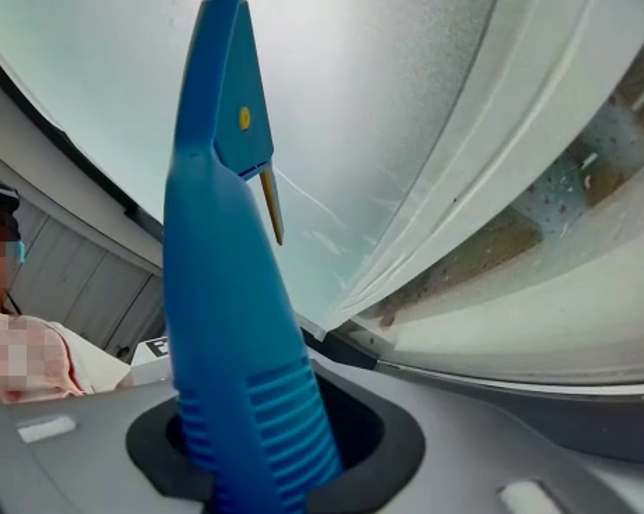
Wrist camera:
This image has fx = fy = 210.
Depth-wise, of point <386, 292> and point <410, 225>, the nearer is point <410, 225>.
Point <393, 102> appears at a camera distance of 8.1 cm.
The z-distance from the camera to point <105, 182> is 101.7 cm.
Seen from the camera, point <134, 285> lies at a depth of 193.3 cm.
